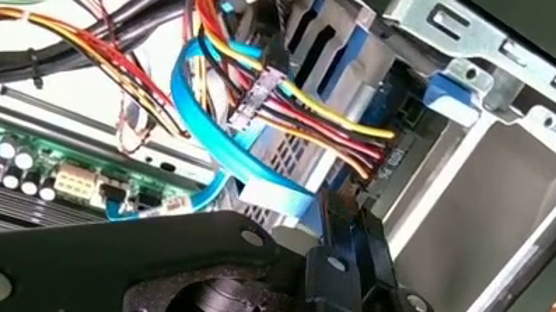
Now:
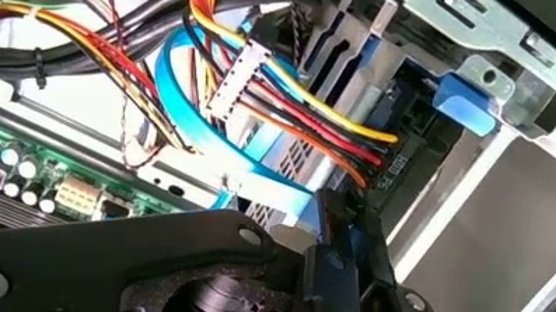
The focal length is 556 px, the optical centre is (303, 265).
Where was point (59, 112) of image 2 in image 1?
[50, 102]
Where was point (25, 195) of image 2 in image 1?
[25, 185]
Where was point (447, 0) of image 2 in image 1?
[436, 19]
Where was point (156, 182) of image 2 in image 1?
[148, 161]
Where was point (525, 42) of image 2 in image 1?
[503, 48]
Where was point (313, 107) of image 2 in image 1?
[319, 113]
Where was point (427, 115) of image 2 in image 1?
[418, 109]
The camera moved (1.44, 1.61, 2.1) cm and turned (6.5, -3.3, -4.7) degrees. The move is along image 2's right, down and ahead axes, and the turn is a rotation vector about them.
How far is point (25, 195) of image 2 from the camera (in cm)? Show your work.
In image 1: (25, 185)
Lens distortion: small
Without the rotation = (25, 185) rotated by (-6.5, 3.3, 4.7) degrees = (72, 229)
Shift in x = 72 - 25 = 47 px
Pixels from centre = 72 - 303 = -231 px
Depth = (focal length * move right - pixels from centre * move ahead) / shift = (556 * 1.44 - (-231) * 2.1) / 47 = (800.64 - (-485.1)) / 47 = 1285.74 / 47 = 27.4 cm
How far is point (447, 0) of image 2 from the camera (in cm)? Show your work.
In image 1: (436, 19)
Lens distortion: small
Without the rotation = (436, 19) rotated by (-6.5, 3.3, 4.7) degrees = (481, 100)
Shift in y = 100 - 0 = 100 px
Pixels from centre = 100 - 265 = -165 px
Depth = (focal length * move down - pixels from centre * move ahead) / shift = (556 * 1.61 - (-165) * 2.1) / 100 = (895.16 - (-346.5)) / 100 = 1241.66 / 100 = 12.4 cm
